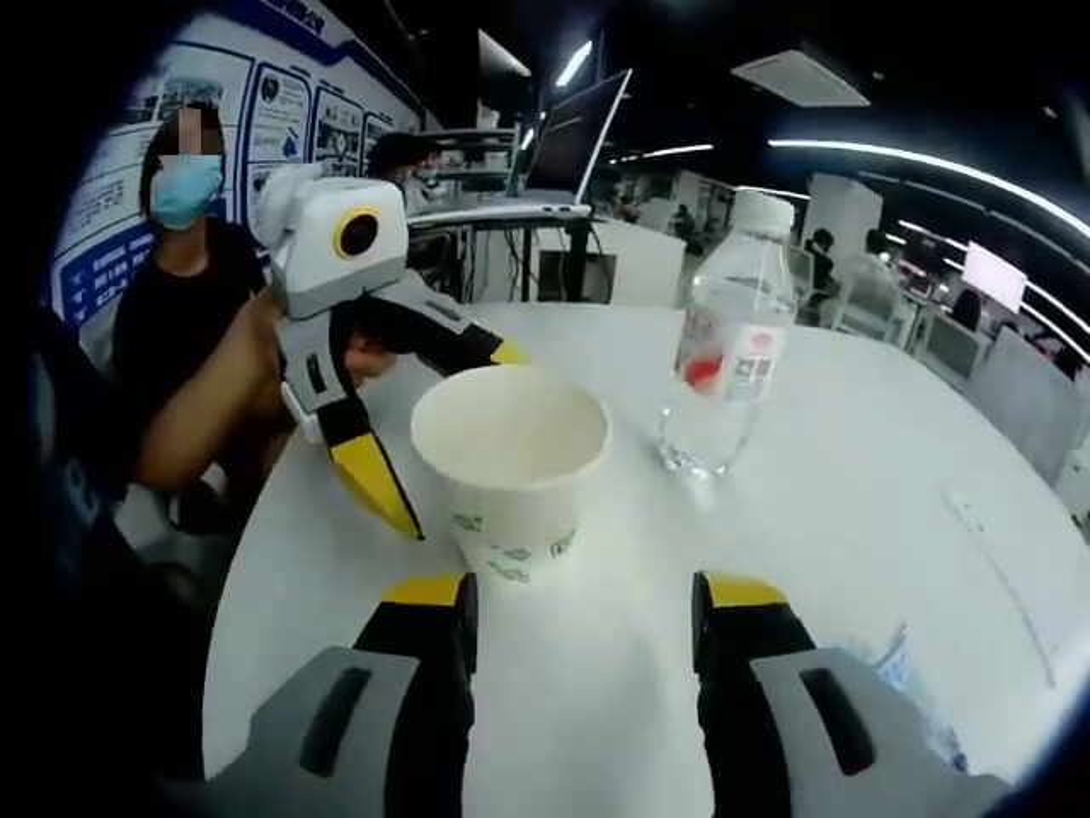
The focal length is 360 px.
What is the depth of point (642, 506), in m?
0.210
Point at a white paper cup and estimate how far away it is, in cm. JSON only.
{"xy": [513, 435], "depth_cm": 16.2}
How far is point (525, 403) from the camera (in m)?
0.161
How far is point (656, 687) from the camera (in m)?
0.120
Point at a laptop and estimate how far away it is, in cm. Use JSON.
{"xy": [576, 126], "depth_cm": 46.6}
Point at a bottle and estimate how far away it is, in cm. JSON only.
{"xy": [740, 314], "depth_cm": 16.3}
